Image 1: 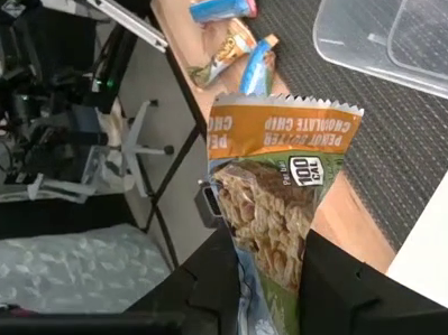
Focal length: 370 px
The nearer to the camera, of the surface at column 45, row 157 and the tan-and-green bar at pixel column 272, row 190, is the tan-and-green bar at pixel column 272, row 190.
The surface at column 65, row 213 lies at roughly 8.3 feet from the camera.
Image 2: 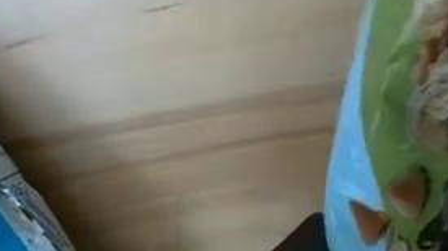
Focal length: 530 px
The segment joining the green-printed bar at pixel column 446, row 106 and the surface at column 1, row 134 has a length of 0.3 feet.
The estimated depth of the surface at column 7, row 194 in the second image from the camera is 0.3 feet.
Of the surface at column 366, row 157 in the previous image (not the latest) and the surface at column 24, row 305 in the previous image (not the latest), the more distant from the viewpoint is the surface at column 24, row 305 in the previous image (not the latest).
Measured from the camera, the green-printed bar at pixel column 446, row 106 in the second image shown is 0.2 feet away.
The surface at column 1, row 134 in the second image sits 0.4 feet from the camera.
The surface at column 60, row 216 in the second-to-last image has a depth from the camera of 8.2 feet.
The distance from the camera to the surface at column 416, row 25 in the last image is 0.2 feet.
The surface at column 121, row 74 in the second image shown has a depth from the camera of 0.4 feet.
